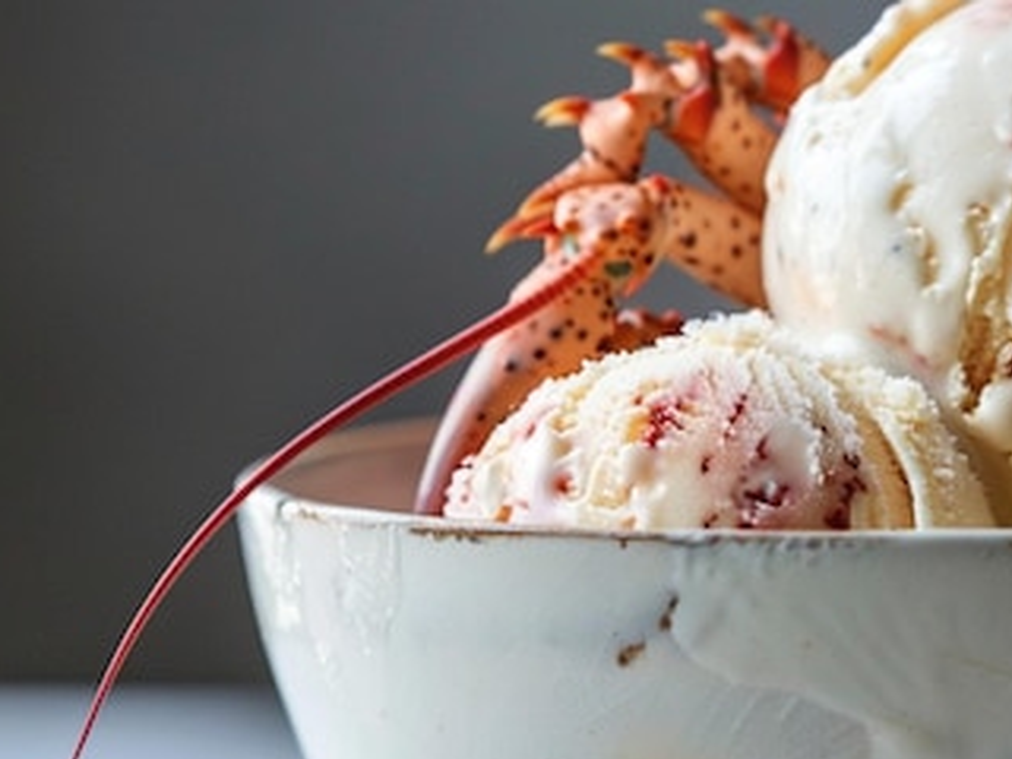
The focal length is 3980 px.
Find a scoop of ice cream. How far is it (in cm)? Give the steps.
Location: (725, 441)
Opposite edges: (453, 479), (953, 441)
Size in the image = sqrt((953 - 453)**2 + (479 - 441)**2) = 501 px
True size ~ 4.5 cm
Depth = focal length * true size / size in the image = 3980 * 4.5 / 501 = 35.7 cm
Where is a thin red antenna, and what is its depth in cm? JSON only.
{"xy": [270, 472], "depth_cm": 36.6}
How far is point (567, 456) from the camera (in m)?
0.359
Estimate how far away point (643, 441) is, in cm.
35.4
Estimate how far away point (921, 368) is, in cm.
37.4
